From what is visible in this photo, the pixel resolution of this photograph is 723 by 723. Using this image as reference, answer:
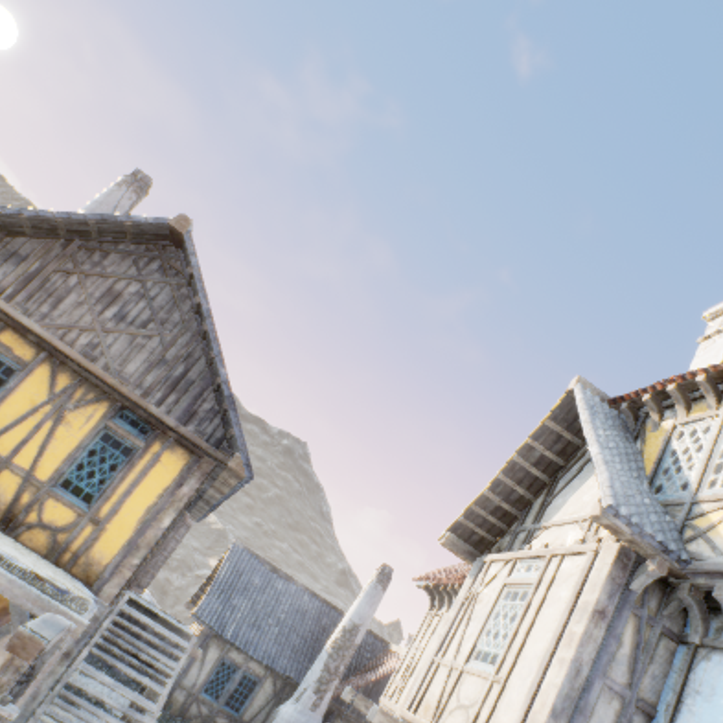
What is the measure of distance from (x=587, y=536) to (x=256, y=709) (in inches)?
642

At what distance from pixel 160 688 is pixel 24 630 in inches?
293

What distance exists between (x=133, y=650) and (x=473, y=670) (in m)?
7.14

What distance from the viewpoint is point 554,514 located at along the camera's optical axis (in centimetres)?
931

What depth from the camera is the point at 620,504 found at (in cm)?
652

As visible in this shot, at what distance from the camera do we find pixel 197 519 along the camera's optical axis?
20.6 meters

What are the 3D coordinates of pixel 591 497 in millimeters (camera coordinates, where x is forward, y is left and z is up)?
(8601, -3489, -2098)

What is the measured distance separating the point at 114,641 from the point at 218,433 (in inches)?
190

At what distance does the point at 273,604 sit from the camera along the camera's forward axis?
2146 centimetres

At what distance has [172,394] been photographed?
10440 mm

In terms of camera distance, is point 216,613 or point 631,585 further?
point 216,613

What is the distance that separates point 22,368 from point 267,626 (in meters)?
14.4

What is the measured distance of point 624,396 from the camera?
936 centimetres

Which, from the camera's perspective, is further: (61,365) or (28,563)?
(61,365)

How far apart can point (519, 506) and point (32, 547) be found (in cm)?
821

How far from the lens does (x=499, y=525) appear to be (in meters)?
10.5

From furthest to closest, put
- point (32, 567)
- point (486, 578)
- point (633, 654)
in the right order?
point (486, 578) > point (32, 567) > point (633, 654)

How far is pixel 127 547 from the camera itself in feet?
31.6

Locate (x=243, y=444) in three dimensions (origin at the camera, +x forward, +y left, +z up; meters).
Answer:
(9.90, 1.97, -1.46)

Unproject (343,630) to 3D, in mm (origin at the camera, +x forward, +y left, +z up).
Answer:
(19966, 643, -9625)

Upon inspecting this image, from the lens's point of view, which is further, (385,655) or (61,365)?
(385,655)

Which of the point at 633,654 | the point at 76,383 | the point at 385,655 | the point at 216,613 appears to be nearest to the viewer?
the point at 633,654

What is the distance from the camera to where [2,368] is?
9970 millimetres
